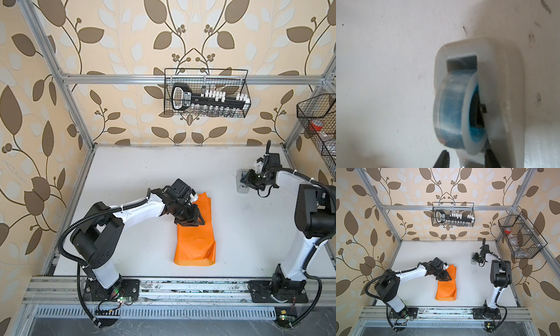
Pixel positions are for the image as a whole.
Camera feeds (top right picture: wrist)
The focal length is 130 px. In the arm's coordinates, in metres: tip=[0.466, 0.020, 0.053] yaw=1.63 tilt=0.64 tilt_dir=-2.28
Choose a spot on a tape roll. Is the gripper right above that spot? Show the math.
Tape roll: pixel (451, 110)
Going straight down, the gripper lands at: (485, 135)
Error right in the picture ≈ 0.005 m (as if seen from straight overhead; perspective puts the point's pixel left of the landing spot)
Error up in the picture ≈ 0.038 m
Picture right, in the arm's axes = (cos(yaw), sin(yaw)) = (cos(1.63), sin(1.63)) = (-0.059, 0.998)
Picture up, in the arm's axes = (-sin(yaw), cos(yaw)) = (-0.998, -0.059)
Move = error right × picture right + error up × picture up = 0.005 × (-0.059, 0.998) + 0.038 × (-0.998, -0.059) = (-0.038, 0.003) m
New position = tip + move = (0.466, 0.020) + (-0.038, 0.003) = (0.428, 0.023) m
Length of the move = √((-0.038)² + 0.003²) = 0.038 m
Lined up (within 0.02 m)? 0.038 ≥ 0.02, so no
